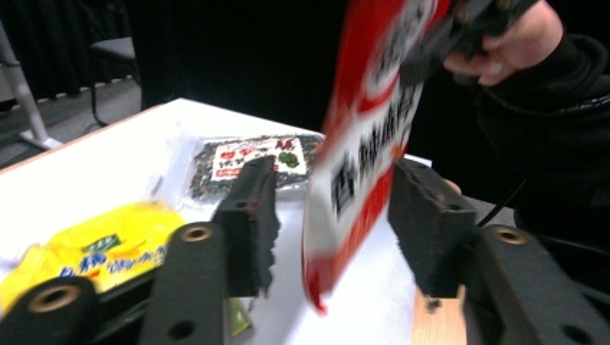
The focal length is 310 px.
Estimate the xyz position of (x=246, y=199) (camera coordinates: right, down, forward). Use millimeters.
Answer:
(-15, 7, 81)

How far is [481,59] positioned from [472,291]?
22.3 cm

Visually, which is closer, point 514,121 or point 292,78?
point 514,121

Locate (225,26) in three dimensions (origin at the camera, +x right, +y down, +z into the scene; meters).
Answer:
(-0.264, -0.483, 1.024)

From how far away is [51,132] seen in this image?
1629 mm

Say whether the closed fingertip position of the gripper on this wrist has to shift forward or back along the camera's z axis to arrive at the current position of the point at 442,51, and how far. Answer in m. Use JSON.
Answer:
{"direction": "forward", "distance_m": 0.058}

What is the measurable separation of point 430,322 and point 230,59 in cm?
101.8

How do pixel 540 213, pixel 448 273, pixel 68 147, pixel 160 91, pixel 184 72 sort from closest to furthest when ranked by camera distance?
pixel 448 273 < pixel 540 213 < pixel 68 147 < pixel 184 72 < pixel 160 91

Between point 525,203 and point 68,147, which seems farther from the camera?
point 68,147

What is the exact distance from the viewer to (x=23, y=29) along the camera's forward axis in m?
1.683

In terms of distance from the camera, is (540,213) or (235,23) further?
(235,23)

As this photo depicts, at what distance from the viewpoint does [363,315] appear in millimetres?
273

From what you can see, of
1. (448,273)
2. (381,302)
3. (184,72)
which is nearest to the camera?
(448,273)

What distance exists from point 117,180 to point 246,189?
1.251 feet

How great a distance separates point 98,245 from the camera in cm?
29.7

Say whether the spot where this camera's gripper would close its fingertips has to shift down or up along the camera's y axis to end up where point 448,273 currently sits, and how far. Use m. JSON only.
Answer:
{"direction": "down", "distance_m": 0.019}

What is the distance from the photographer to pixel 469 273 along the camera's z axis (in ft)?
0.247

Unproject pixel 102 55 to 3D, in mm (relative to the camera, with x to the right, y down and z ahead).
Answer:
(-1004, -584, 1537)

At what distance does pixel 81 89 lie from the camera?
206.9 centimetres

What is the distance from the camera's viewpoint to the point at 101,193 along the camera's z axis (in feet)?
1.221

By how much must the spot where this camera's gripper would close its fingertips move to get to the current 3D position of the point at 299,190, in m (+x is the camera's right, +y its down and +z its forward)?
(-0.016, 0.013, 0.261)

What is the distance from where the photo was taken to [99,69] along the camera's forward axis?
81.69 inches

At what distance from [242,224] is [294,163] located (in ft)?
1.085

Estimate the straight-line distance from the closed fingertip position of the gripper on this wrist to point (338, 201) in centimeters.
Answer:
2.3

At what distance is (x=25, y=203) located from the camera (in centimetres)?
34.5

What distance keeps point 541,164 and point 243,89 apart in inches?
37.66

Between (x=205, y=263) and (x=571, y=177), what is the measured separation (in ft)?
1.230
